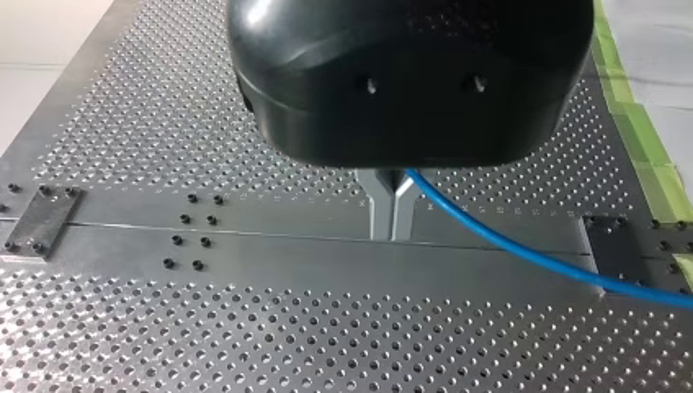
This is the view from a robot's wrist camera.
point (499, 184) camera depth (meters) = 0.600
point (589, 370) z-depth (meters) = 0.455
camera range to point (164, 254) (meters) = 0.529
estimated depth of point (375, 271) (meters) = 0.518
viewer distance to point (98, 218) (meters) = 0.557
